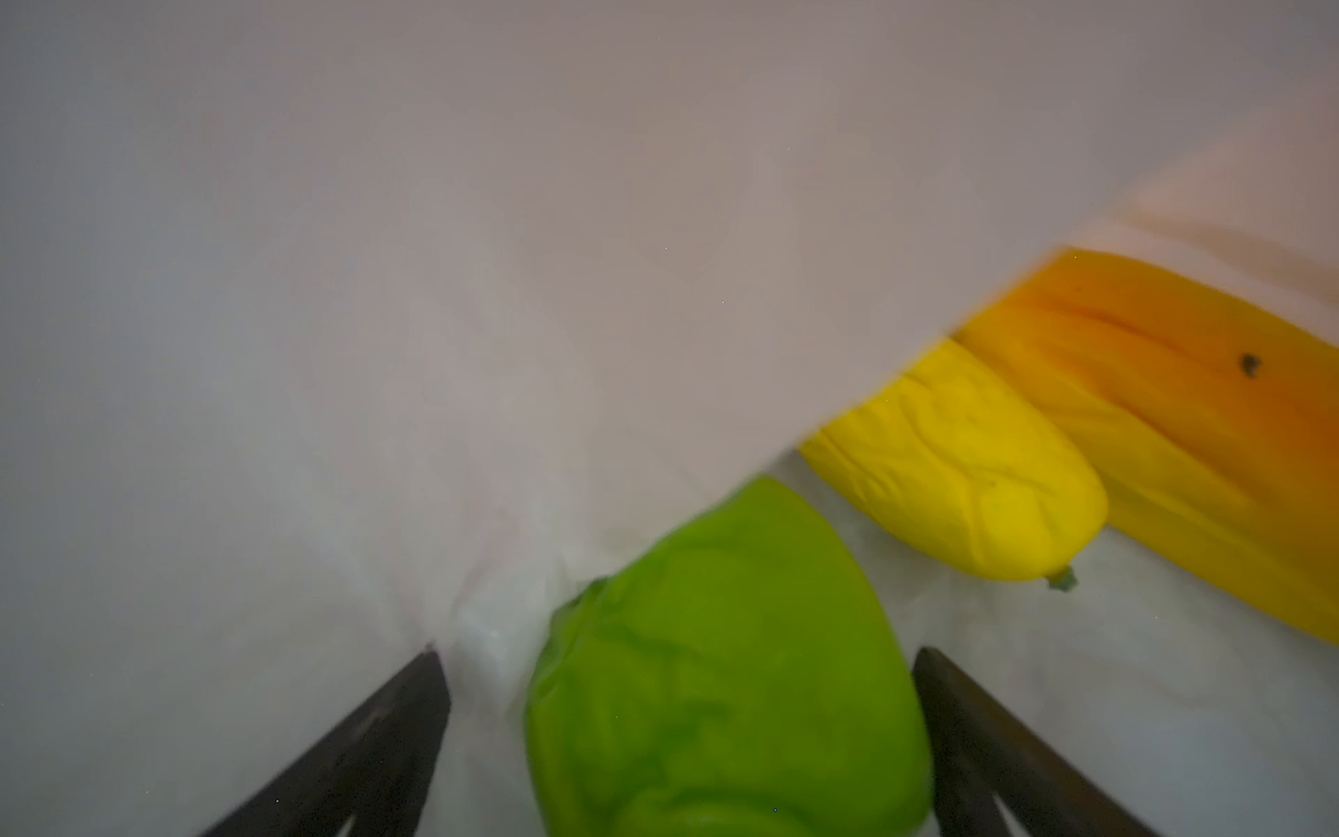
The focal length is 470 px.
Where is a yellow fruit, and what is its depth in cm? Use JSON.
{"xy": [950, 460], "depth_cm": 10.9}
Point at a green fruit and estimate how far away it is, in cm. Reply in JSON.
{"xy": [722, 710], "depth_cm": 7.6}
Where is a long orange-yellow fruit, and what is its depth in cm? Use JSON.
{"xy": [1188, 390], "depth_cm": 10.7}
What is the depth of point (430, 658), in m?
0.09
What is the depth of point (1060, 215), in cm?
18.4
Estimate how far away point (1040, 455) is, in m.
0.11
